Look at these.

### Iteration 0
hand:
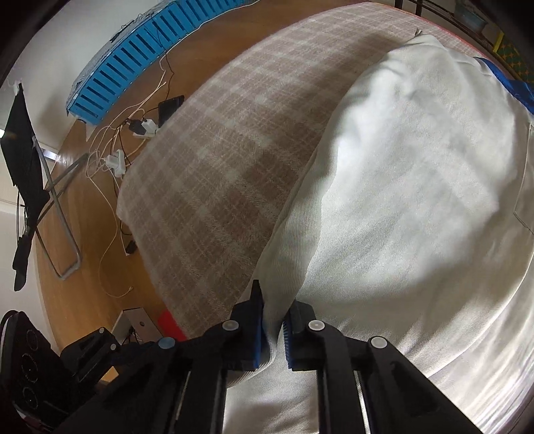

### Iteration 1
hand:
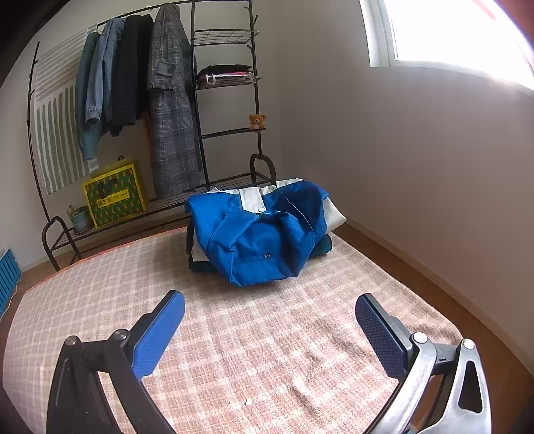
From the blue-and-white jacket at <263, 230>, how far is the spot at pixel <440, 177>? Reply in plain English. The straight-line distance between the blue-and-white jacket at <263, 230> and the spot at pixel <440, 177> is 0.77 metres.
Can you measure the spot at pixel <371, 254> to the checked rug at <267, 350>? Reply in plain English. Measured point to point, the spot at pixel <371, 254> and the checked rug at <267, 350> are 0.89 metres apart.
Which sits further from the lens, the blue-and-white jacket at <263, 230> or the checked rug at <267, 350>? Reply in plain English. Between the checked rug at <267, 350> and the blue-and-white jacket at <263, 230>, the more distant from the lens is the blue-and-white jacket.
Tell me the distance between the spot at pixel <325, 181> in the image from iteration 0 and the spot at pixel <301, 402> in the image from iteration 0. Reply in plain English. The estimated distance from the spot at pixel <301, 402> in the image from iteration 0 to the spot at pixel <325, 181> in the image from iteration 0 is 0.15 metres.
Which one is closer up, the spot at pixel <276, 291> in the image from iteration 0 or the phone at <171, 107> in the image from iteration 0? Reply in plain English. Of the spot at pixel <276, 291> in the image from iteration 0 and the phone at <171, 107> in the image from iteration 0, nearest the camera position is the spot at pixel <276, 291> in the image from iteration 0.
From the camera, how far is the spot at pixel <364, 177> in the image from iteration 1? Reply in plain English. The picture puts the spot at pixel <364, 177> in the image from iteration 1 at a depth of 1.01 metres.
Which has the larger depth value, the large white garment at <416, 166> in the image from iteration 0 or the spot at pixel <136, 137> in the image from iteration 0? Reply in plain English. Measured from the camera, the farther of the large white garment at <416, 166> in the image from iteration 0 and the spot at pixel <136, 137> in the image from iteration 0 is the spot at pixel <136, 137> in the image from iteration 0.
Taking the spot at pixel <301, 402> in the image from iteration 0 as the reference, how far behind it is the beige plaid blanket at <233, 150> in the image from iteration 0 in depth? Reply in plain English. The beige plaid blanket at <233, 150> in the image from iteration 0 is farther from the camera than the spot at pixel <301, 402> in the image from iteration 0 by 0.06 metres.
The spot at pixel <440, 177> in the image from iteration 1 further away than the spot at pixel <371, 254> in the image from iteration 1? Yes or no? No
